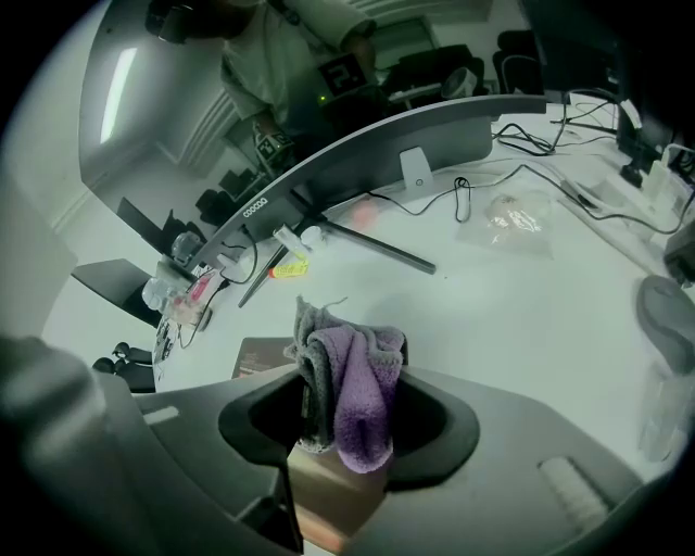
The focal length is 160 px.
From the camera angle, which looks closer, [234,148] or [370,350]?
[370,350]

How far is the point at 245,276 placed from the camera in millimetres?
334

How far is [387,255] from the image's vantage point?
177 mm

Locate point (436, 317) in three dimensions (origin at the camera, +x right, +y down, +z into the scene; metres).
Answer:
(0.068, 0.028, 0.117)

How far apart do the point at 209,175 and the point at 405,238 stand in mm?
236

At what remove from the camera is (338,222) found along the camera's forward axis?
9.59 inches

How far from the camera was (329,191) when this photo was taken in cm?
25.3

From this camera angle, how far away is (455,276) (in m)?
0.126

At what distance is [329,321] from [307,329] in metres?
0.014

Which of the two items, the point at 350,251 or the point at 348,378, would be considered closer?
the point at 348,378

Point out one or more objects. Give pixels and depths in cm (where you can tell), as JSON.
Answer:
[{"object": "bunched purple-grey cloth", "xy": [354, 387], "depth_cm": 7.4}, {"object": "small white logo", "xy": [253, 207], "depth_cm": 16.9}, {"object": "curved monitor", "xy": [217, 109]}]

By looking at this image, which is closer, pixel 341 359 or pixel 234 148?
pixel 341 359

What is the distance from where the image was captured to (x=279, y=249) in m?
0.271

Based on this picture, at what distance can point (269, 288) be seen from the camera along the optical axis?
266 mm

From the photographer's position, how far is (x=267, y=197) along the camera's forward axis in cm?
15.7

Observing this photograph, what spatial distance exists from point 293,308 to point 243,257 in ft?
0.679

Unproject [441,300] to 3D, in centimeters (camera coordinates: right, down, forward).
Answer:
(7.5, 1.5, 12.2)

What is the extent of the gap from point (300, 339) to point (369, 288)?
0.295ft
